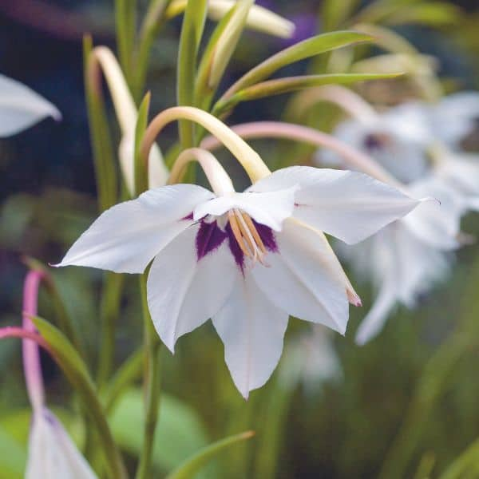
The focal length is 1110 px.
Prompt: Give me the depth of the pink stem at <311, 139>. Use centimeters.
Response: Approximately 30.6 cm.

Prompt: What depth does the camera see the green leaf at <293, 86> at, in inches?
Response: Approximately 10.2 in.

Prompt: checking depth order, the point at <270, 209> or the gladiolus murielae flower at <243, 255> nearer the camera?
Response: The point at <270, 209>.

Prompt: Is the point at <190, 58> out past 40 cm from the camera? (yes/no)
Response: No.

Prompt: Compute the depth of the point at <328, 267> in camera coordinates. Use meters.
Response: Approximately 0.248 m.

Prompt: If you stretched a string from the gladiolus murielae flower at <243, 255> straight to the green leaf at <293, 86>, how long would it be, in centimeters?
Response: Approximately 4.1 cm.

